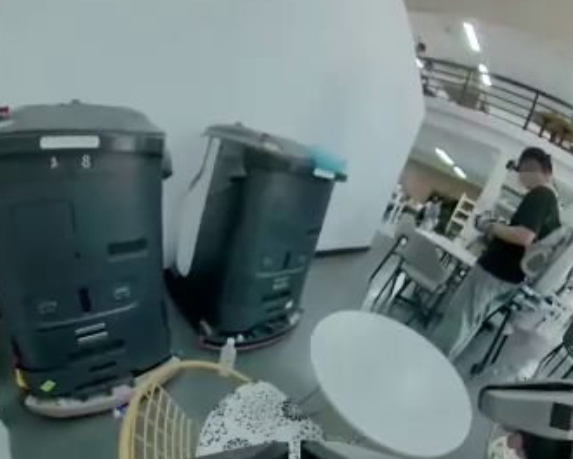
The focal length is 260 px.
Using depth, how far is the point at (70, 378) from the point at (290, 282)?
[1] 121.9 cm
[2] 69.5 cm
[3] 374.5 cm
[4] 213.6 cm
[1] 121.9 cm
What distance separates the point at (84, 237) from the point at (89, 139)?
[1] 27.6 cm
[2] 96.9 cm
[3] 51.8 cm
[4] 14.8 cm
[1] 27.6 cm
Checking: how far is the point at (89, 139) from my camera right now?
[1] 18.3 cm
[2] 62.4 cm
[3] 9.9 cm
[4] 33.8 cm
[2] 62.4 cm
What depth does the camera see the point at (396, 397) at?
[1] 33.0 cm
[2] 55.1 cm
[2] 55.1 cm
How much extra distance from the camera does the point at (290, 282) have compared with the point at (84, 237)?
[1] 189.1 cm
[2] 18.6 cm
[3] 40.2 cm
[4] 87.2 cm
[4] 87.2 cm
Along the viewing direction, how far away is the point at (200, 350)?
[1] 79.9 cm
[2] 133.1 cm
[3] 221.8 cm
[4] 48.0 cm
[2] 133.1 cm
